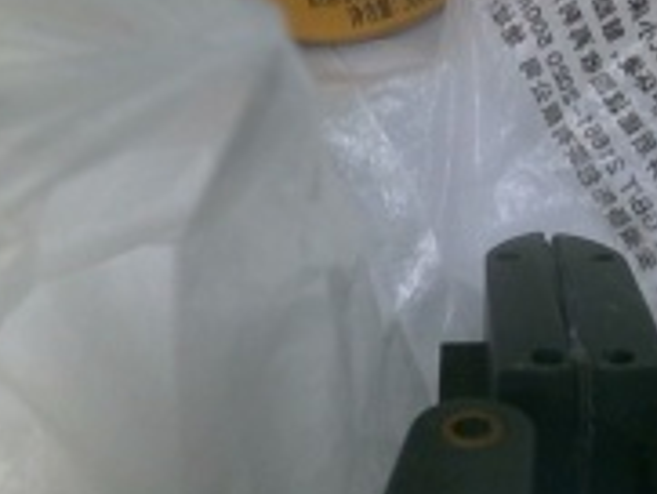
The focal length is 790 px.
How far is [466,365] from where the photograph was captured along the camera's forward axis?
9.2 cm

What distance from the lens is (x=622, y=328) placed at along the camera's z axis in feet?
0.282

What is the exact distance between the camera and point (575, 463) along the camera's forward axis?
8.1cm

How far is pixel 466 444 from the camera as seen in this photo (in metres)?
0.071

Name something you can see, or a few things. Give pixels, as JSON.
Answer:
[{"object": "printed film", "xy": [655, 92]}]

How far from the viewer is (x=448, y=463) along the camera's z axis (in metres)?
0.069

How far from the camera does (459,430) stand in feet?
0.246

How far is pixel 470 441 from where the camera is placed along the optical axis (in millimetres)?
72

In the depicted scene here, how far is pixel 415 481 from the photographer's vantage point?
0.067 meters
